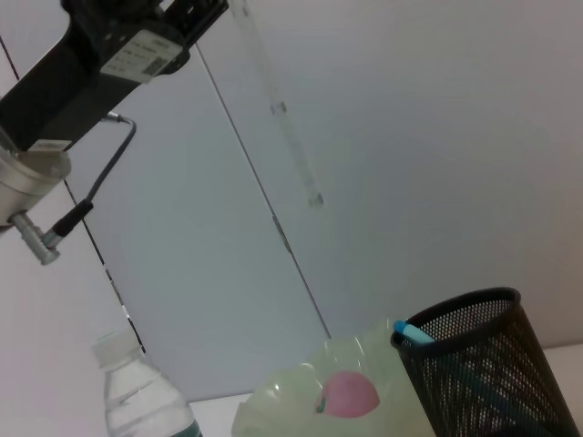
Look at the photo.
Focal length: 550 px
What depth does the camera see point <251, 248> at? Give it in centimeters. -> 68.9 cm.
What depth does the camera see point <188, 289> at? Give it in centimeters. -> 79.7 cm.
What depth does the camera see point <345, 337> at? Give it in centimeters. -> 64.0 cm.
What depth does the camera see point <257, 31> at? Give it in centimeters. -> 57.9 cm.
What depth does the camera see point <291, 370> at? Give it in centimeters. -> 59.8 cm.
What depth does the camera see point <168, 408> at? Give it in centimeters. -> 39.7 cm.
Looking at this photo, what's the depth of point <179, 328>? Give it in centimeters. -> 84.1 cm.
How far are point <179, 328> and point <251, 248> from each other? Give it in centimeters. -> 23.4 cm.
